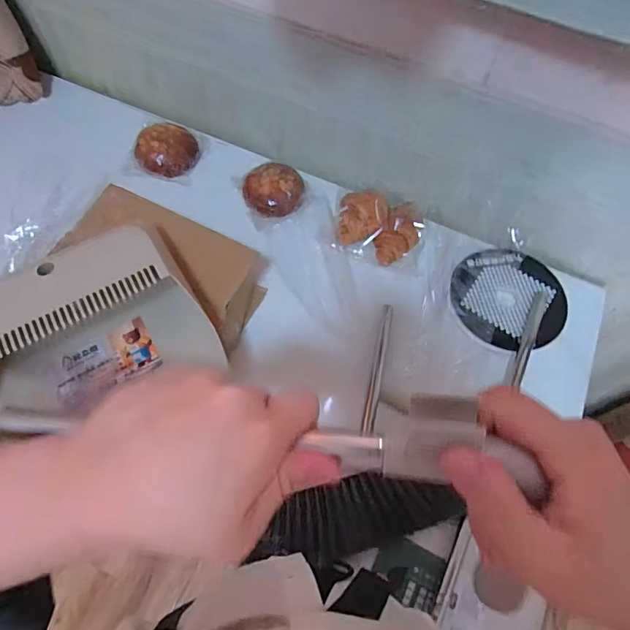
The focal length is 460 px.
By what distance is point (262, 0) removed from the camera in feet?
2.032

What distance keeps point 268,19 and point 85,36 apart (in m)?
0.418

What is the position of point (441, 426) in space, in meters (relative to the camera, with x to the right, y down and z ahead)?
(0.054, 0.047, 0.194)

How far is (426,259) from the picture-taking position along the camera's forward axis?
72.3cm

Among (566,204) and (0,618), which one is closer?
(0,618)

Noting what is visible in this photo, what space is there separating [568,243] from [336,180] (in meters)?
0.388

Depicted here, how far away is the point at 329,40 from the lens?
0.638m

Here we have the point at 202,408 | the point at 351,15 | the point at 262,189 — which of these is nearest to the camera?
the point at 202,408

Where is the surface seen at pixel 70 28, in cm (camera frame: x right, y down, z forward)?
(-44.7, -52.3, 83.6)

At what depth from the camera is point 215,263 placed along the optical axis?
2.079ft

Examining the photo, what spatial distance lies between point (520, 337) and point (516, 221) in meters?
0.178

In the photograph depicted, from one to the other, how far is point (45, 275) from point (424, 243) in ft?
1.736

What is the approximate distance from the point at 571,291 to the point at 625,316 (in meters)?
0.143

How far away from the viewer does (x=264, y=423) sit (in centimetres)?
19.0

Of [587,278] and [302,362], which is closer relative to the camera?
[302,362]

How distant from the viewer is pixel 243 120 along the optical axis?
82.5cm

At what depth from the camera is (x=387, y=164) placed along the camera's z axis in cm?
74.7

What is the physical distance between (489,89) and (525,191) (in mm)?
157

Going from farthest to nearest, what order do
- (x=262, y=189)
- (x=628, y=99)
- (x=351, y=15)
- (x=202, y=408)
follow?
1. (x=262, y=189)
2. (x=351, y=15)
3. (x=628, y=99)
4. (x=202, y=408)

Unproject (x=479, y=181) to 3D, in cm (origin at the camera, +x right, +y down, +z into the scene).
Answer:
(24.7, -20.0, 68.5)

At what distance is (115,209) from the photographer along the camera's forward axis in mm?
640

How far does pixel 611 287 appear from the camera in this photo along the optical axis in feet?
2.452

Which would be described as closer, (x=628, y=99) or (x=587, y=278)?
(x=628, y=99)
